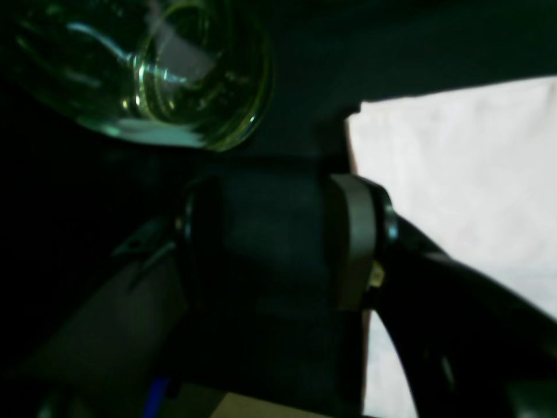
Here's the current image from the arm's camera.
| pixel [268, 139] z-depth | 8.5 inches |
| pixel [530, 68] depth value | 6.3 inches |
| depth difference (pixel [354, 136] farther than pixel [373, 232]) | 4.4 inches |
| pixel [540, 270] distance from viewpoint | 6.7 inches |
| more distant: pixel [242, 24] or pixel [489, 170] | pixel [242, 24] |
